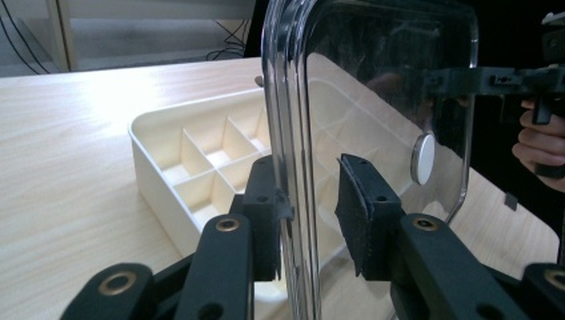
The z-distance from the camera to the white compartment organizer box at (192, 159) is 0.302 meters.
